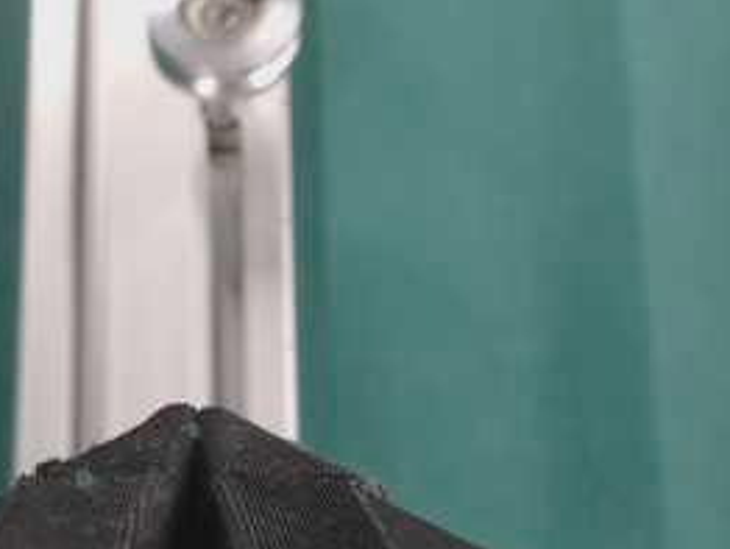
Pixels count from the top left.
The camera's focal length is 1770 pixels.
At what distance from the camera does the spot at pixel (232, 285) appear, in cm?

I'd estimate 40.8cm.

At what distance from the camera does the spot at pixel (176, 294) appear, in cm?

I'd estimate 40.7cm.

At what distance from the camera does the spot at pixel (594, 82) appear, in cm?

I'd estimate 45.2cm.

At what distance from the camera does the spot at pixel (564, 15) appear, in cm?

I'd estimate 46.1cm.

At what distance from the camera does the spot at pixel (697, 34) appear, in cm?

I'd estimate 46.2cm.

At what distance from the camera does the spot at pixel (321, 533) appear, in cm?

I'd estimate 8.6cm.

